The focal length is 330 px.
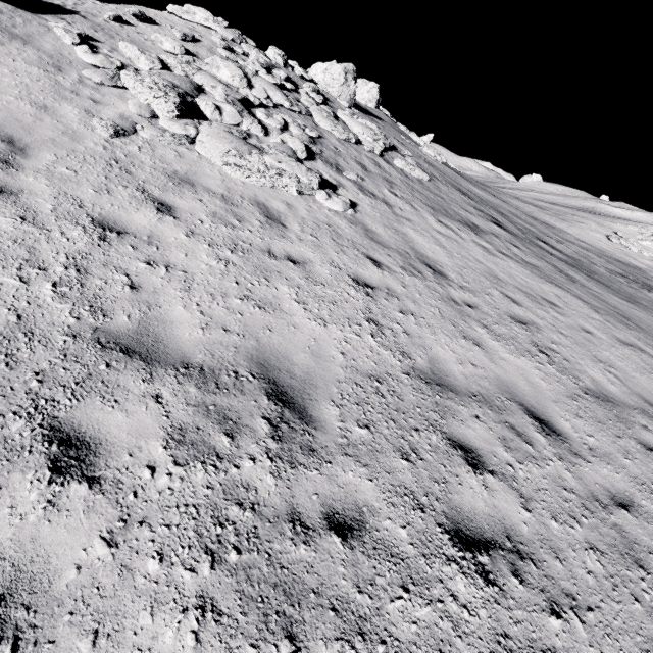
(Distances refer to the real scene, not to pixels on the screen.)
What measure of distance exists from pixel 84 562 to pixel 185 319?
2503 mm

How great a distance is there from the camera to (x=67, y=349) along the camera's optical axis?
3240mm

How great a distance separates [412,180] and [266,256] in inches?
442

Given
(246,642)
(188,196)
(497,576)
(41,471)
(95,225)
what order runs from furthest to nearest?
(188,196) → (95,225) → (497,576) → (41,471) → (246,642)

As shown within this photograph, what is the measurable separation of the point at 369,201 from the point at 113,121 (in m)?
6.58

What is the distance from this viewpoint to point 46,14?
9469 millimetres

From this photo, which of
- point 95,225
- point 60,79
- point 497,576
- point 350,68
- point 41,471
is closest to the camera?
point 41,471

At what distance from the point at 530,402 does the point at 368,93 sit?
132 ft

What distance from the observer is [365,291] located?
5.99 m

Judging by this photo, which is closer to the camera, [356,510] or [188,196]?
[356,510]

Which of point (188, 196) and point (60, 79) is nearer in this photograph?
point (188, 196)

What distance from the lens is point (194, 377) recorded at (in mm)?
3510

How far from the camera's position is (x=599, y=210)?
68.3 m

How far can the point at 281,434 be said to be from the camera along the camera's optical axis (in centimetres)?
336

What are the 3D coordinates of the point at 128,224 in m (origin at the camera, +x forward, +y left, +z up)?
(4.85, 2.95, 1.51)

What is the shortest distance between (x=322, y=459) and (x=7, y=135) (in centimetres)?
689

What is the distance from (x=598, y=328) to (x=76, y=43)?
16078mm

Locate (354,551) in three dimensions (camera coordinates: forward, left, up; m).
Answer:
(2.79, -0.24, -1.92)

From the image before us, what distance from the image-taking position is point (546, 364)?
21.6ft

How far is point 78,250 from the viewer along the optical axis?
4.16m

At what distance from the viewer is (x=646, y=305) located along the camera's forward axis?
46.5 feet

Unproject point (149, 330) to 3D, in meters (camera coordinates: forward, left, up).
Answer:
(3.76, 2.04, -0.04)
